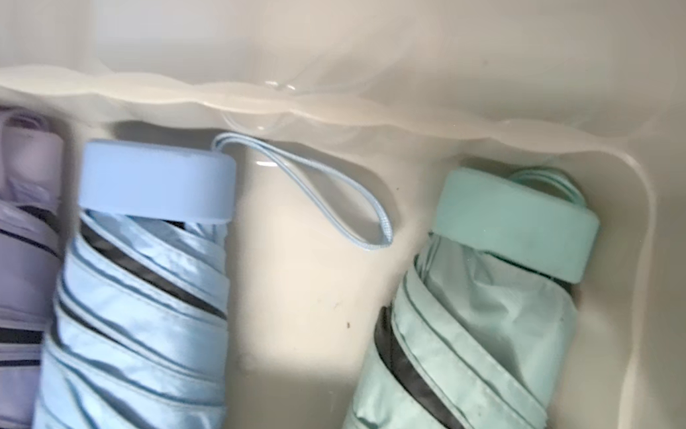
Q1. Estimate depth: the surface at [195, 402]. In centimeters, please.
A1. 15.2

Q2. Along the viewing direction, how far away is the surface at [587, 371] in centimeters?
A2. 15.6

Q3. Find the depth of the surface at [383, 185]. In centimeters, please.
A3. 17.9

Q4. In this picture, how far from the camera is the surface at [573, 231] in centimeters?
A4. 15.1

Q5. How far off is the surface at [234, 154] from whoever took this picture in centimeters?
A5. 17.8

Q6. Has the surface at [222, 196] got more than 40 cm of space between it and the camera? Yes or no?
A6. no

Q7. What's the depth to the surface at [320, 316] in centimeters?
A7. 18.2

